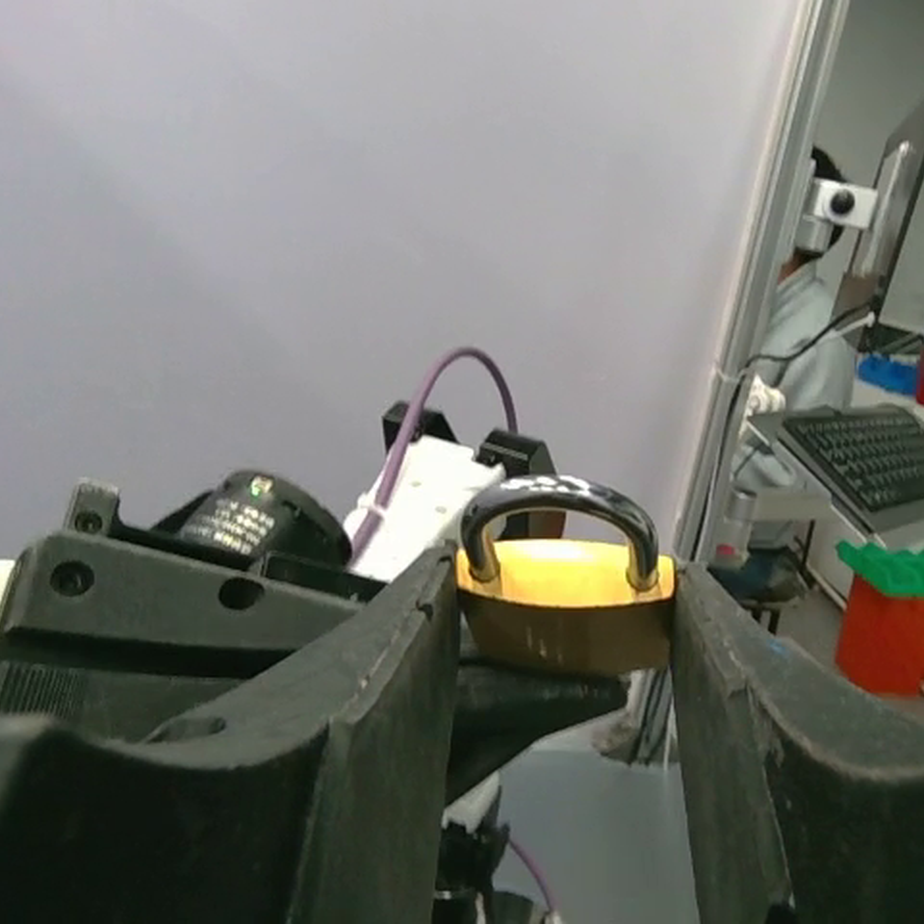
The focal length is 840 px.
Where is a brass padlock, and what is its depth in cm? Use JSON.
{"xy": [566, 601], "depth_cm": 12.0}
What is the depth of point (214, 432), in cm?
78.4
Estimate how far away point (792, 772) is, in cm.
6.0
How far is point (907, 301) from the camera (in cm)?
376.6
